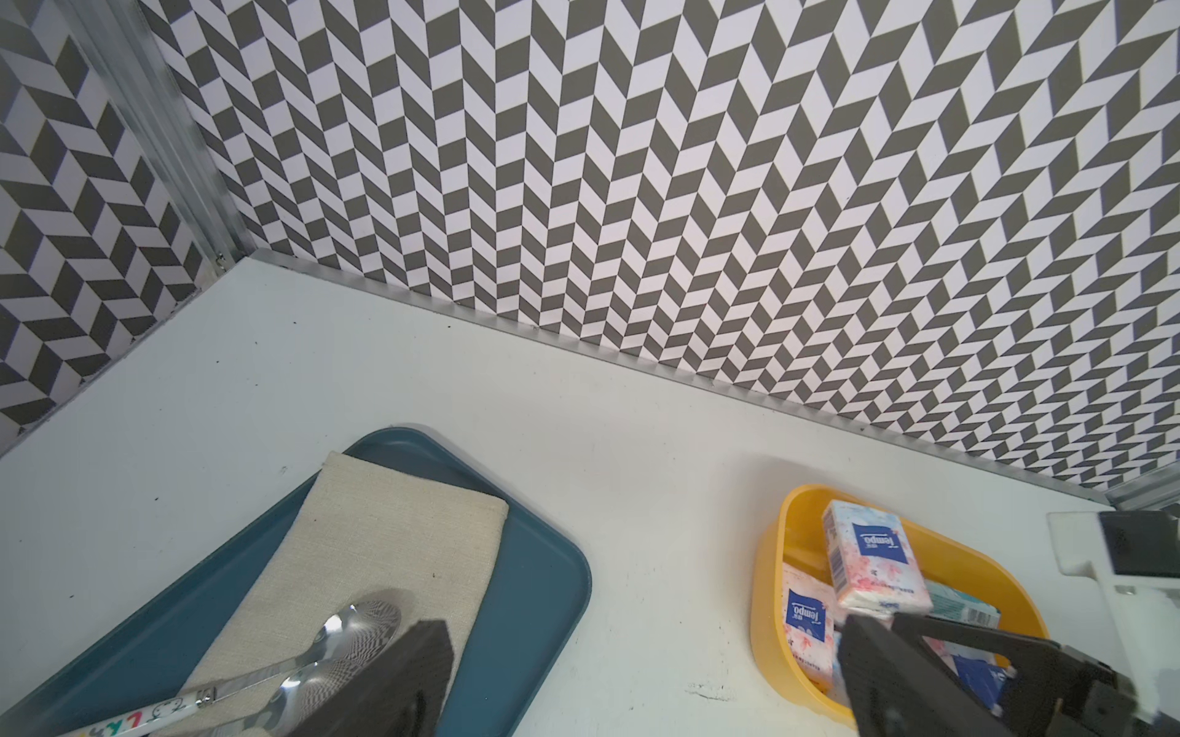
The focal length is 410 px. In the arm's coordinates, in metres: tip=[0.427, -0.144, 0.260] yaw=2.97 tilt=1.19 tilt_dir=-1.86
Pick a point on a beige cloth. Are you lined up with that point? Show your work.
Beige cloth: at (387, 528)
Where the gripper would land if lowered vertically: (516, 710)
Error right in the image ≈ -0.113 m
Error up in the image ≈ 0.101 m
Image right, in the arm's axes = (cos(yaw), sin(yaw)) = (cos(2.97), sin(2.97)) = (-0.985, 0.171)
Image up, in the arm's axes = (-sin(yaw), cos(yaw)) = (-0.171, -0.985)
Move = error right · image right + error up · image up = -0.113 · (-0.985, 0.171) + 0.101 · (-0.171, -0.985) = (0.094, -0.119) m
Goal = tip + move = (0.427, -0.144) + (0.094, -0.119) = (0.521, -0.263) m
Length of the move = √(0.094² + (-0.119)²) = 0.152 m
Lined up (within 0.02 m)? 0.152 ≥ 0.02, so no
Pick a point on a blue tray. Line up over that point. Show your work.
Blue tray: at (137, 666)
Where the gripper would land if lowered vertically: (516, 710)
Error right in the image ≈ -0.229 m
Error up in the image ≈ 0.018 m
Image right, in the arm's axes = (cos(yaw), sin(yaw)) = (cos(2.97), sin(2.97)) = (-0.985, 0.171)
Image up, in the arm's axes = (-sin(yaw), cos(yaw)) = (-0.171, -0.985)
Move = error right · image right + error up · image up = -0.229 · (-0.985, 0.171) + 0.018 · (-0.171, -0.985) = (0.222, -0.057) m
Goal = tip + move = (0.427, -0.144) + (0.222, -0.057) = (0.649, -0.201) m
Length of the move = √(0.222² + (-0.057)²) = 0.229 m
Lined up before the move (within 0.02 m)? 0.229 ≥ 0.02, so no
